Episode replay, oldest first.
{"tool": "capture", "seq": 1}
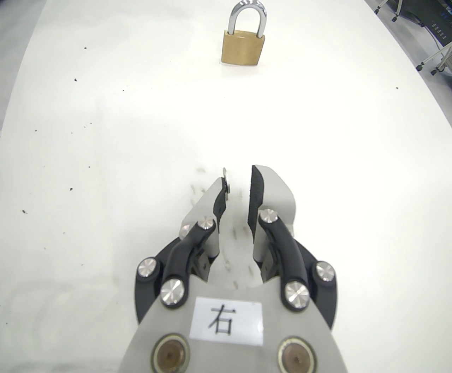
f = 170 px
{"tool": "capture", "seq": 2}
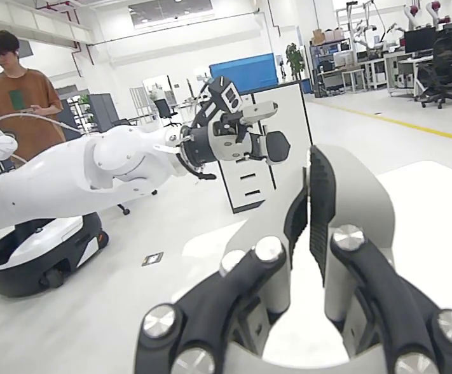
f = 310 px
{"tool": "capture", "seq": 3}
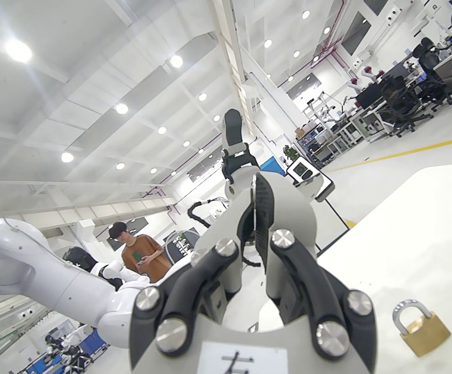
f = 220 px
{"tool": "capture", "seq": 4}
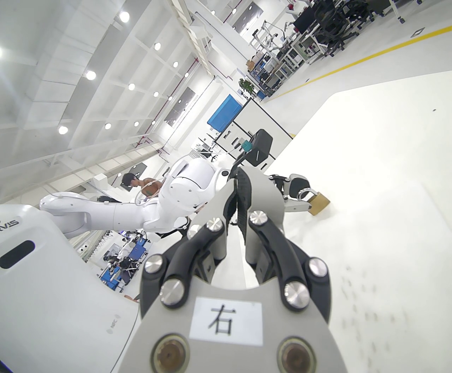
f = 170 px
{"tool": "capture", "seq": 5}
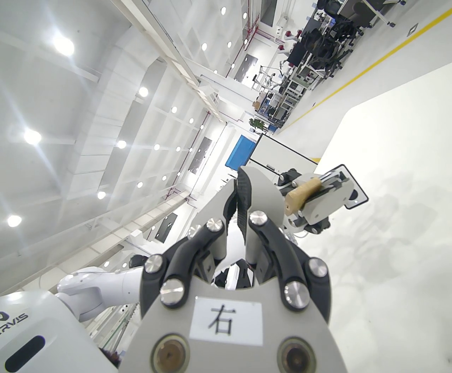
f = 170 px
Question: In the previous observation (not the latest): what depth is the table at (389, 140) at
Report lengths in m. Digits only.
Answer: 0.293

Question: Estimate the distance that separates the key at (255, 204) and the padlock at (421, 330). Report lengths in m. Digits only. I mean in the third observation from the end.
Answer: 0.256

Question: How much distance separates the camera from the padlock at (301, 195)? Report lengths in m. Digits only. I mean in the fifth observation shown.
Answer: 0.151

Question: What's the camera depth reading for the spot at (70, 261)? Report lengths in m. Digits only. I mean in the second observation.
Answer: 2.487

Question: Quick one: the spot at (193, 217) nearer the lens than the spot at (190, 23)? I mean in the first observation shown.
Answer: yes

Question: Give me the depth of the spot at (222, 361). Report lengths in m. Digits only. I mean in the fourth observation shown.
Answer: 0.042

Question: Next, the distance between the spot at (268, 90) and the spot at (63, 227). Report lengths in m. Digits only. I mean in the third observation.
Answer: 6.059

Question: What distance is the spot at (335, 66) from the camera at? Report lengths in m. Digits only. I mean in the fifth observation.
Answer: 3.453

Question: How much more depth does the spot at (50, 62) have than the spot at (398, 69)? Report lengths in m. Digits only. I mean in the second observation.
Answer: 2.461

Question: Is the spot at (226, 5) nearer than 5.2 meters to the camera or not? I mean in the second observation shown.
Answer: no

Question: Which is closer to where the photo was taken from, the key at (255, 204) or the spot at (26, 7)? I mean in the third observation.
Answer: key at (255, 204)

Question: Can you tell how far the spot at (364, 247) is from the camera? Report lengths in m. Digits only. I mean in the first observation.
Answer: 0.142

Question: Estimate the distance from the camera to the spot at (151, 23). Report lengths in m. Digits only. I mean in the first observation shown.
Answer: 0.199

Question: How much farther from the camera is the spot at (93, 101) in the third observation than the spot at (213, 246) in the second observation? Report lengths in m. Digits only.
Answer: 3.218

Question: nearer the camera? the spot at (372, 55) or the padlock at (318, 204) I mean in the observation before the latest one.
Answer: padlock at (318, 204)

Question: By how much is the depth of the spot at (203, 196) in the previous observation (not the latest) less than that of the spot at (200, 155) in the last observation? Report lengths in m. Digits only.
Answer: 6.070

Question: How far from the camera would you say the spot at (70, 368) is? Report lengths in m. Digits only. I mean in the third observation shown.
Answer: 4.661

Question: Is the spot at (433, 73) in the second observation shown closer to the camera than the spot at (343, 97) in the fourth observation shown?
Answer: no

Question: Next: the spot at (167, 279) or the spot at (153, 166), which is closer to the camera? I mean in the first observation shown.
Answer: spot at (167, 279)

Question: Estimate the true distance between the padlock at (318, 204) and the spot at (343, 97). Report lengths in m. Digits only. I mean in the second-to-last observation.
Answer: 0.405

